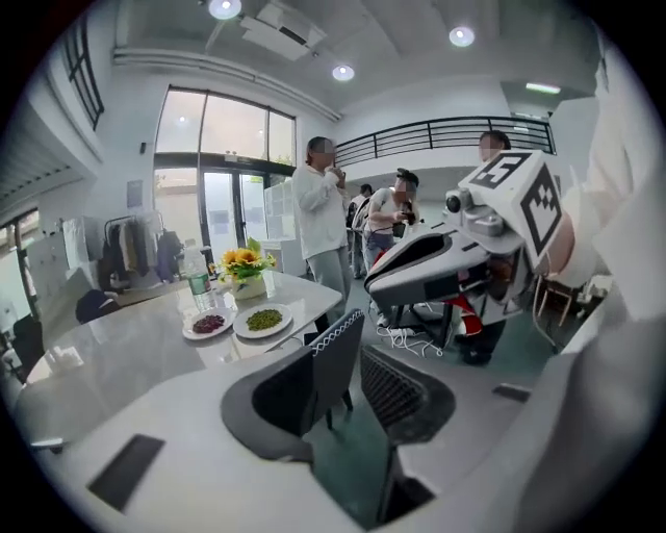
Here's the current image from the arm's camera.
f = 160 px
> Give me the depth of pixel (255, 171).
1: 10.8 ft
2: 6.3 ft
1
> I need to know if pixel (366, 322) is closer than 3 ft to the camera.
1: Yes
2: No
2
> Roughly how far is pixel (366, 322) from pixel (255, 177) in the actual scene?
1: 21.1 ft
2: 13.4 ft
2
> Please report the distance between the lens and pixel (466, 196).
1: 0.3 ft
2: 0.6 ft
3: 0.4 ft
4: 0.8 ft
3
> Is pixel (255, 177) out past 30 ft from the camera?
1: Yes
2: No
2
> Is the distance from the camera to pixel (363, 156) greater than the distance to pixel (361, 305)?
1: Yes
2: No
1
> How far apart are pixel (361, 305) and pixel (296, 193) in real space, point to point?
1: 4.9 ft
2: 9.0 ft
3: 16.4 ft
1
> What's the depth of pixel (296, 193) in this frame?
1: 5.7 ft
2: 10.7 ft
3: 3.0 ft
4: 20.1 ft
3
